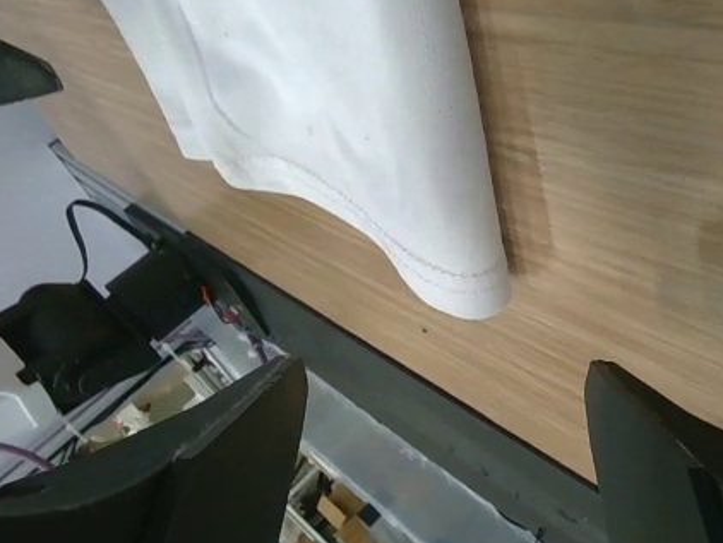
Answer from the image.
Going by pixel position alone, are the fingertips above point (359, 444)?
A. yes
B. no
A
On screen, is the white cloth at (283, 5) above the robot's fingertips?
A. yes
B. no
A
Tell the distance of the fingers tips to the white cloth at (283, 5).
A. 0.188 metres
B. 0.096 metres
B
